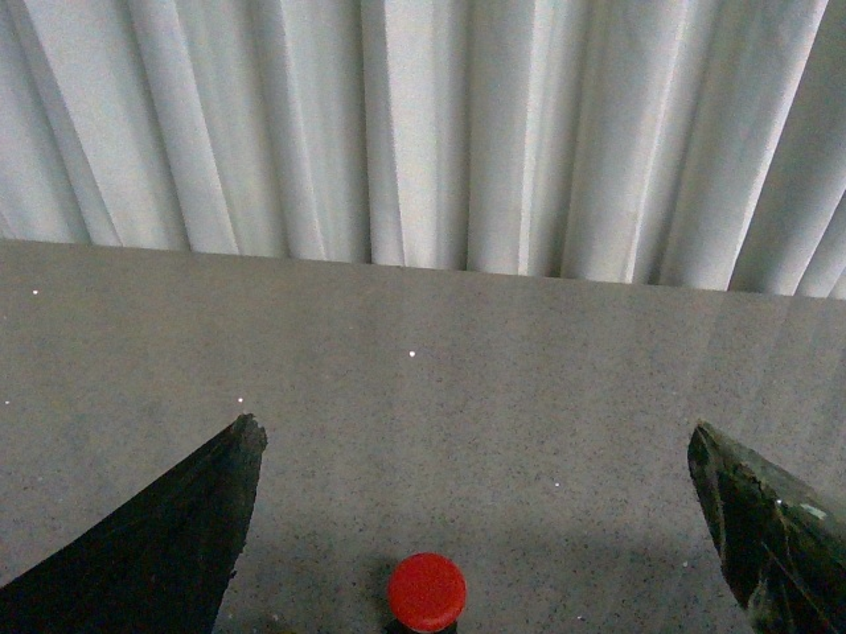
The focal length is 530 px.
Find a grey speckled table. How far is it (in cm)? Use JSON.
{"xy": [554, 355], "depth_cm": 55.0}
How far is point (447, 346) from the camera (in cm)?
56.5
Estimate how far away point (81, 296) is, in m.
0.66
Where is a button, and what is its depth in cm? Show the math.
Position in the image: (427, 592)
Endpoints: (386, 593), (465, 593)
Size in the image = 465 - 386 = 79 px
Actual size ≈ 3.8 cm
Distance = focal length * actual size / size in the image = 530 * 3.8 / 79 = 25.5 cm
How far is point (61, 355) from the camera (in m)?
0.55
